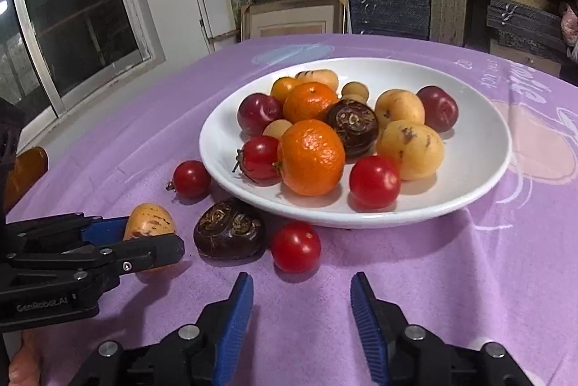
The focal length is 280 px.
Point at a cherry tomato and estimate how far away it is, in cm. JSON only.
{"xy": [295, 247], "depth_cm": 14.1}
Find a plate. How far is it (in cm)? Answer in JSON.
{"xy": [478, 147], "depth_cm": 18.0}
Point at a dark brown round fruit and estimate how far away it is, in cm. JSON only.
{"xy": [350, 118], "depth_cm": 18.9}
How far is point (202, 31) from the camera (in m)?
1.25
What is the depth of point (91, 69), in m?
0.95
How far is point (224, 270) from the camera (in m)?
0.16
